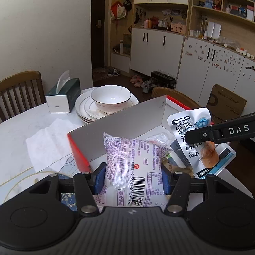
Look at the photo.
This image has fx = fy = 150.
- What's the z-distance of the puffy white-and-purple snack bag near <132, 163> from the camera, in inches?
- Somewhere near 4.9 in.
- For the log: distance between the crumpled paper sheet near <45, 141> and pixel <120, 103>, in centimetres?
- Looks like 24.0 cm.
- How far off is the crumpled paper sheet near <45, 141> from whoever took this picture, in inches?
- Its depth is about 14.7 in.
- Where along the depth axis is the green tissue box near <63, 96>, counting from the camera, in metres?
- About 0.441 m.
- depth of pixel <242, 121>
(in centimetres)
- 10.0 cm, roughly.
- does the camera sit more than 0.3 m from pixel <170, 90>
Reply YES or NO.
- YES
